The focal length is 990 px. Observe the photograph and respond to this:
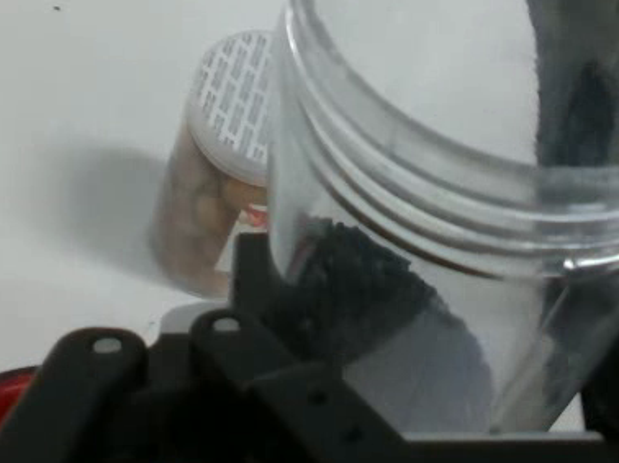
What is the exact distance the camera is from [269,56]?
1.263 feet

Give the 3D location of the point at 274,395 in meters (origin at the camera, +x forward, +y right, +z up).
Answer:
(0.119, -0.004, -0.019)

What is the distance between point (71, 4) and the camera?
0.520m

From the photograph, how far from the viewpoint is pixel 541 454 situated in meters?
0.120

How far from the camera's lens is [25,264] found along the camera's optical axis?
0.444 metres

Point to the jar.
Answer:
[516,105]

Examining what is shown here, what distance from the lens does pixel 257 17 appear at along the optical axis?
55.3 centimetres

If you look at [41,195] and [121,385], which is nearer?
[121,385]

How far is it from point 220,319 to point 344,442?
43mm

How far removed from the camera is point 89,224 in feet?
1.516

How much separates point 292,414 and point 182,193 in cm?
30.0

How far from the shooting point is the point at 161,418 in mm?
138

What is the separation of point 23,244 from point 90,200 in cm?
3.9

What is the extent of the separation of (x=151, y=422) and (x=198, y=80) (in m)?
0.247

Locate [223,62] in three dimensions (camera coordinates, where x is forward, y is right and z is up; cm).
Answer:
(37.7, -3.3, 6.5)

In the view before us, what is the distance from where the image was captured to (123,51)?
51.5cm
